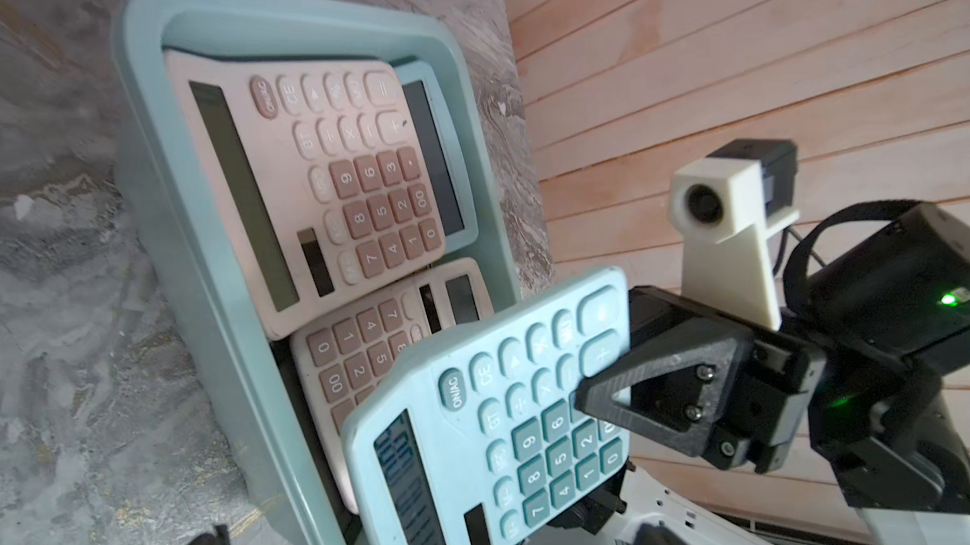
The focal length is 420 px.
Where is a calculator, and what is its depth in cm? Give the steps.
Position in the image: (473, 454)
Edges: (367, 538), (627, 307)
Size in the image = √((627 - 367)² + (538 - 307)²) = 348 px
Real size ≈ 14.2 cm
Distance from the camera = focal length · real size / size in the image = 420 · 14.2 / 348 = 17.1 cm
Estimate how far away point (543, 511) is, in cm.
20.3
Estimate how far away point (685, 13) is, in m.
0.551
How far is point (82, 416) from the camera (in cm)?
24.0
